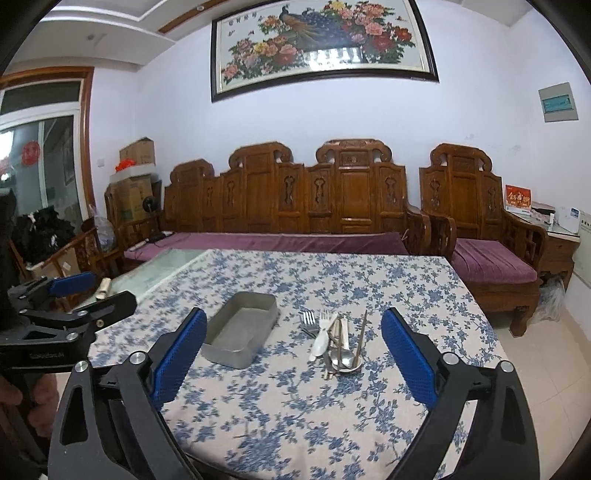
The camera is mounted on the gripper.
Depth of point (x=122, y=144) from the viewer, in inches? 70.5 in
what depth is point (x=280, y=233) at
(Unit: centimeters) 163.4 cm
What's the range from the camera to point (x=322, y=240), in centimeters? 138.8 cm
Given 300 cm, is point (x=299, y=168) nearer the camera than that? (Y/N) Y
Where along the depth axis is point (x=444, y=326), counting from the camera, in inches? 17.2 in
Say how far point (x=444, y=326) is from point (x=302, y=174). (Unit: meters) 1.349 m
